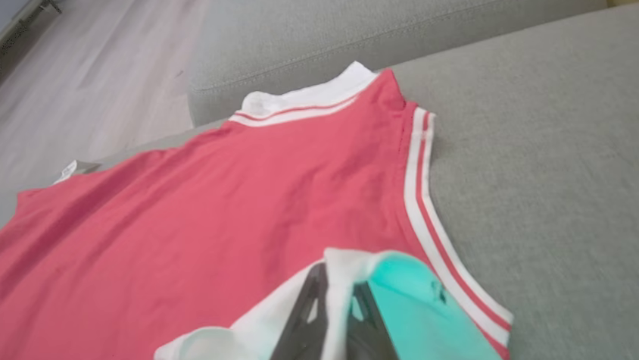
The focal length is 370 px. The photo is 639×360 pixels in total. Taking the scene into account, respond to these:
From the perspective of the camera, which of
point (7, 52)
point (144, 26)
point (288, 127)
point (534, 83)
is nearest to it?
point (534, 83)

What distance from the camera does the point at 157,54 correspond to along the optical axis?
1595 mm

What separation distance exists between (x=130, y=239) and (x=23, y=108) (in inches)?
76.52

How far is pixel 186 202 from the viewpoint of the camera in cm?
30.6

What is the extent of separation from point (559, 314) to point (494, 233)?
5.4 centimetres

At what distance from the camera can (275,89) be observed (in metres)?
0.515

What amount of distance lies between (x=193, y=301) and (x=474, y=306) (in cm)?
16.9

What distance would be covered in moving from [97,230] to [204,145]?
0.388 feet

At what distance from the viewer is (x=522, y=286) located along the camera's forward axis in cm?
17.9

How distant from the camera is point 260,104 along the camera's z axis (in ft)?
1.258

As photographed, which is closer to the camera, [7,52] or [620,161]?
[620,161]

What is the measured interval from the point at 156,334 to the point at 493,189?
227 millimetres

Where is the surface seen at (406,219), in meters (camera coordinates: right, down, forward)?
(0.051, 0.023, 0.218)

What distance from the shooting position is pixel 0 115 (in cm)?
184.2

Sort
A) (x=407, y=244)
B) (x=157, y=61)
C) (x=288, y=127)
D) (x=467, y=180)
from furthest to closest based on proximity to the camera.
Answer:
1. (x=157, y=61)
2. (x=288, y=127)
3. (x=467, y=180)
4. (x=407, y=244)

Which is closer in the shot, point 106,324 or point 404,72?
point 106,324

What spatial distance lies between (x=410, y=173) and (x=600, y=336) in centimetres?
13.6

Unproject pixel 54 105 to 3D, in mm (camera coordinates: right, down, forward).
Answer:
(-1126, -312, 1666)

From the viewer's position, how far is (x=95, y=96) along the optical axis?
1.564 metres

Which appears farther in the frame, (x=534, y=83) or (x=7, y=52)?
(x=7, y=52)

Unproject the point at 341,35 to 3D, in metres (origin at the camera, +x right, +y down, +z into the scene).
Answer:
(0.027, -0.174, 0.489)

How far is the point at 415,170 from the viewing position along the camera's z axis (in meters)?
0.247

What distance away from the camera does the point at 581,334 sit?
0.157 m
